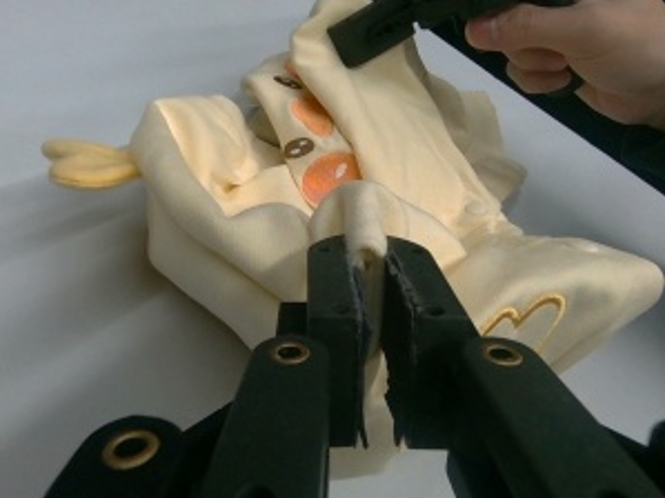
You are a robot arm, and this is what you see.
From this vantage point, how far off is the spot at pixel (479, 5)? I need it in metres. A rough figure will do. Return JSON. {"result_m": 0.22}
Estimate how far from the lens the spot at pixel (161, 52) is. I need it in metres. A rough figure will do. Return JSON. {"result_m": 0.30}
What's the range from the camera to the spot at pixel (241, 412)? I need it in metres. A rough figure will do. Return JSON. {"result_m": 0.06}
